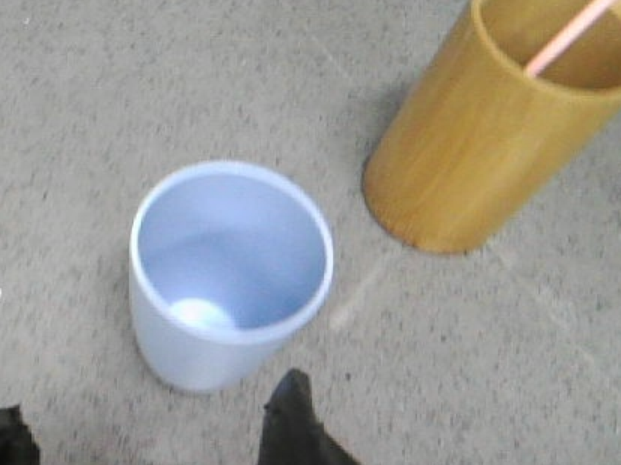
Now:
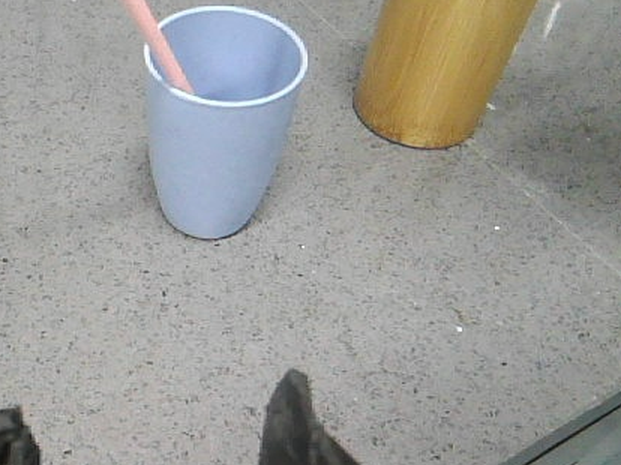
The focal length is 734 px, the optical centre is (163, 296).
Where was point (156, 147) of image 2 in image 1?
[145, 333]
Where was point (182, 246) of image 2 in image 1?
[169, 406]
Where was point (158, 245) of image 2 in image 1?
[141, 404]
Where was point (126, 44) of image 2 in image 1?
[95, 95]
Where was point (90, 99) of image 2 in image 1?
[53, 183]
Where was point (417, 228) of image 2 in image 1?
[433, 372]
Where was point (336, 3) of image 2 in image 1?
[342, 29]
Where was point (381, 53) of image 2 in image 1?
[405, 157]
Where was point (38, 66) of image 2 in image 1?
out of view
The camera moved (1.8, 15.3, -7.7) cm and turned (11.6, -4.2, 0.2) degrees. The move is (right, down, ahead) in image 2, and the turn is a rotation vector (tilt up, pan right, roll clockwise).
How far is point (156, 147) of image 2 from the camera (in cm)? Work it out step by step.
Match in image 1: (145, 333)
Lens distortion: small
With the camera's turn undone = (145, 333) rotated by (-11.6, 4.2, -0.2) degrees = (200, 486)
Shift in y = 486 − 147 = 339 px
Pixels from centre = 486 − 296 = 190 px
Depth = (focal length × move down − pixels from centre × move ahead) / shift = (734 × 15.3 − 190 × (-7.7)) / 339 = (11230.2 − (-1463)) / 339 = 12693.2 / 339 = 37.4 cm
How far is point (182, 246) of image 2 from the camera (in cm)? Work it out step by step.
Match in image 1: (169, 406)
Lens distortion: small
With the camera's turn undone = (169, 406) rotated by (-11.6, 4.2, -0.2) degrees = (226, 566)
Shift in y = 566 − 246 = 320 px
Pixels from centre = 566 − 296 = 270 px
Depth = (focal length × move down − pixels from centre × move ahead) / shift = (734 × 15.3 − 270 × (-7.7)) / 320 = (11230.2 − (-2079)) / 320 = 13309.2 / 320 = 41.6 cm
